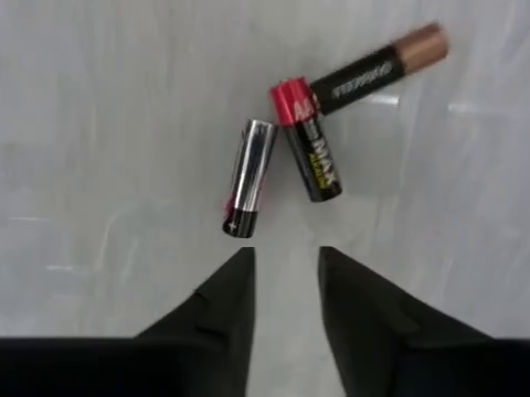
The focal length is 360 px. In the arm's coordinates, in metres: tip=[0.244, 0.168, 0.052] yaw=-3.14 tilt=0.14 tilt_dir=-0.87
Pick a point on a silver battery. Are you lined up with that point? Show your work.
Silver battery: at (248, 175)
Spot straight below the gripper: (284, 222)
Offset right in the picture ≈ -0.014 m
Offset up in the picture ≈ 0.022 m
Picture right, in the arm's axes = (cos(yaw), sin(yaw)) = (cos(-3.14), sin(-3.14)) = (-1.000, -0.002)
Picture up, in the arm's axes = (-sin(yaw), cos(yaw)) = (0.002, -1.000)
Move = offset right × picture right + offset up × picture up = -0.014 × (-1.000, -0.002) + 0.022 × (0.002, -1.000) = (0.014, -0.022) m
Goal = tip + move = (0.244, 0.168) + (0.014, -0.022) = (0.258, 0.146) m
Distance to move = √(0.014² + (-0.022)²) = 0.026 m
Lined up (within 0.02 m)? 0.026 ≥ 0.02, so no
